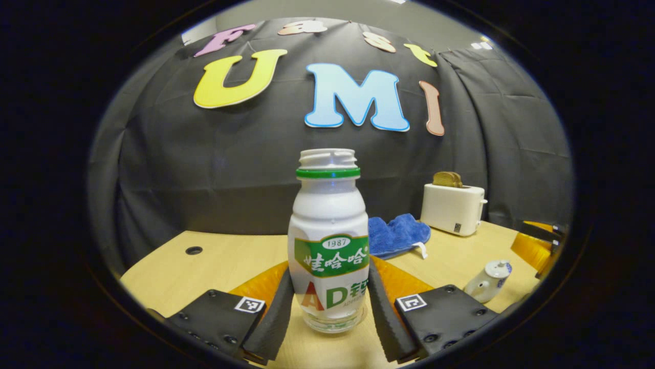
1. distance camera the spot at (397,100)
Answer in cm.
51.9 cm
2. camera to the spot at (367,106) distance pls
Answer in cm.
49.4 cm
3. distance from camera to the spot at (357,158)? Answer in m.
0.501 m
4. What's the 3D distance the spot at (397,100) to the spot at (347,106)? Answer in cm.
23.1 cm
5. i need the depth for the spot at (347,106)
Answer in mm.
479 mm
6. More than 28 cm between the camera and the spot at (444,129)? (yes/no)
yes
